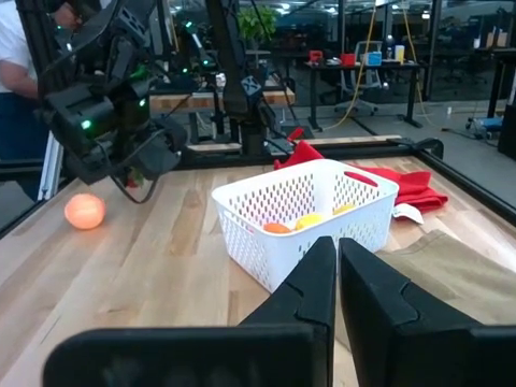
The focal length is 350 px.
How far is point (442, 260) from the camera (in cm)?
39.8
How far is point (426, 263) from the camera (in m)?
0.382
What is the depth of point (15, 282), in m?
0.394
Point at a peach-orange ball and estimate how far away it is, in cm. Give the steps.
Position in the image: (85, 211)
Endpoints: (84, 192), (84, 229)
Size in the image = 229 - 192 = 37 px
Physical size ≈ 5.3 cm
Depth = focal length * physical size / size in the image = 350 * 5.3 / 37 = 50.1 cm
